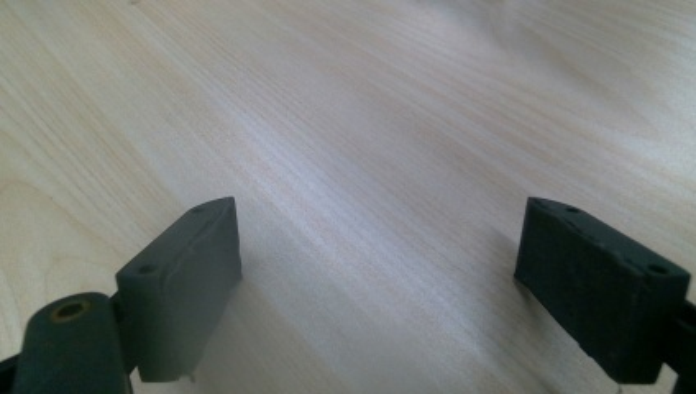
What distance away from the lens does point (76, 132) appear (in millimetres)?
126

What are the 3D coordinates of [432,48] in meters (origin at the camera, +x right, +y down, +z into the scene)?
(0.035, -0.062, 0.148)

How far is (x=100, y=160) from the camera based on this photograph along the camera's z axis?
0.120 m

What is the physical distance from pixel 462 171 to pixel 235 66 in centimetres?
9.7

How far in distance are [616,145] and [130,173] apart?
166 millimetres

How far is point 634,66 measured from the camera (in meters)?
0.143

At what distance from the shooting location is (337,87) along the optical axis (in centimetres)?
13.7

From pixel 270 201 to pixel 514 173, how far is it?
0.264 ft

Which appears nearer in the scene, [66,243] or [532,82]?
[66,243]

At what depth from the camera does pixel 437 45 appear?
149 millimetres

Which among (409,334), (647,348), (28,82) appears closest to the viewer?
(647,348)

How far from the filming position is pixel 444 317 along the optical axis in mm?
96

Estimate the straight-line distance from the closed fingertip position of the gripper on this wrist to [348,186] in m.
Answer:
0.013

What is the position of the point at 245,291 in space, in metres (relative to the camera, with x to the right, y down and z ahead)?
(-0.028, 0.026, 0.099)

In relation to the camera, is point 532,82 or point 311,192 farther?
point 532,82

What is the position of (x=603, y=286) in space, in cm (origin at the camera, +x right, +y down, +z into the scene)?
(4.7, 1.6, 6.5)

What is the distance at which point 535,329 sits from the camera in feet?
0.310

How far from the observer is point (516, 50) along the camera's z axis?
0.147 metres

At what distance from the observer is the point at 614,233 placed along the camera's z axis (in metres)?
0.069

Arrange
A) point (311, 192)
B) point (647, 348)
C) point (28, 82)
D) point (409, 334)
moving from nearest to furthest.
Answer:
point (647, 348)
point (409, 334)
point (311, 192)
point (28, 82)

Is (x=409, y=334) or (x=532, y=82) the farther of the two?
(x=532, y=82)

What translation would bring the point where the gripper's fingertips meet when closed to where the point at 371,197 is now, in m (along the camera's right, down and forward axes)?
(-0.001, -0.006, 0.001)

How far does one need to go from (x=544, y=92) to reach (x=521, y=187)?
0.152 ft

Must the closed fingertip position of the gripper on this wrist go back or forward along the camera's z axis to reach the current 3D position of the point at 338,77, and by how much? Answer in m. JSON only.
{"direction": "forward", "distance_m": 0.027}

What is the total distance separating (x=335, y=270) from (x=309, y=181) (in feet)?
0.102

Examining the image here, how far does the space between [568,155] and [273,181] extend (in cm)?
10.1

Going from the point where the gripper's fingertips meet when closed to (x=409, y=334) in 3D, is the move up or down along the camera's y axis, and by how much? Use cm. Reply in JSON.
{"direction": "down", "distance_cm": 3.0}
